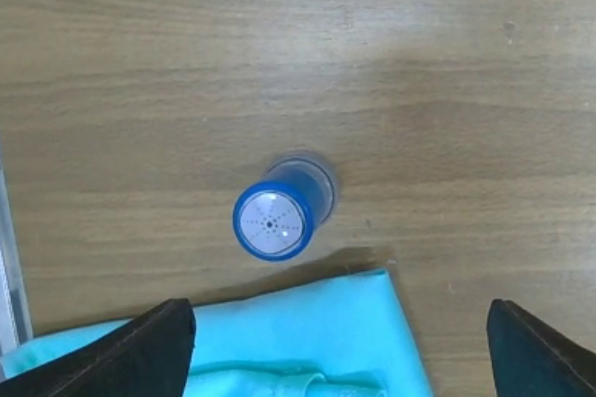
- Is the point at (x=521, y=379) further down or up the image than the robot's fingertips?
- down
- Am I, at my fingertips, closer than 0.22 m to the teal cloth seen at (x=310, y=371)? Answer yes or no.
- yes
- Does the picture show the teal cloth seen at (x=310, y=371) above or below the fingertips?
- below
